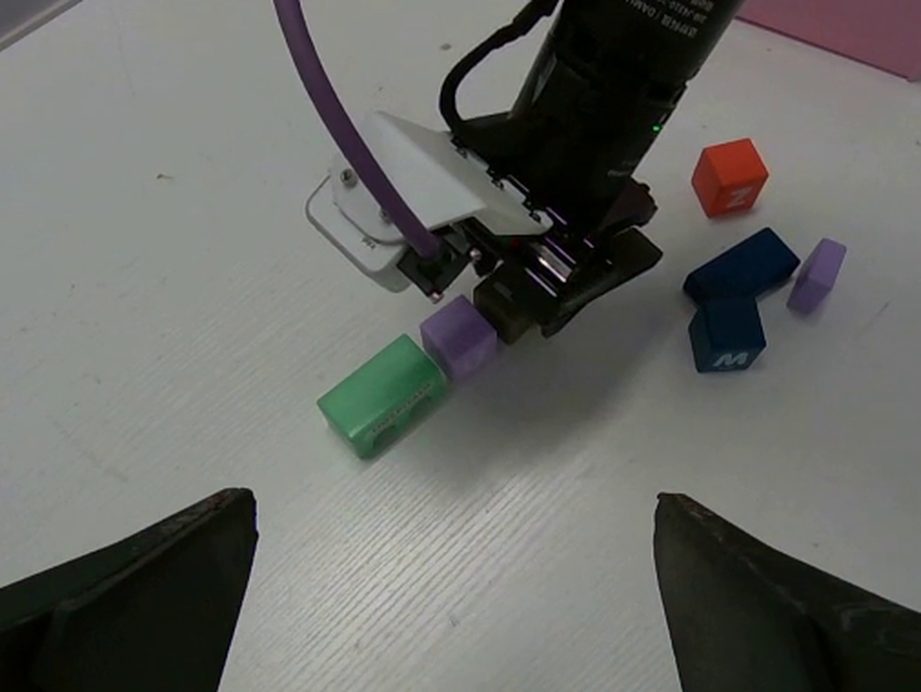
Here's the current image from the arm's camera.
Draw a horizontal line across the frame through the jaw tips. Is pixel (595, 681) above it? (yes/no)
no

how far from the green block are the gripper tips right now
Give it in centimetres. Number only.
21.9

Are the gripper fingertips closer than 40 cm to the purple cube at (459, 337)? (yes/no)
yes

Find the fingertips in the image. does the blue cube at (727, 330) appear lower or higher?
higher

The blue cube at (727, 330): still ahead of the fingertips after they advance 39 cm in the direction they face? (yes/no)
no

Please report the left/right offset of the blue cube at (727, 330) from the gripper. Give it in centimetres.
right 13.5

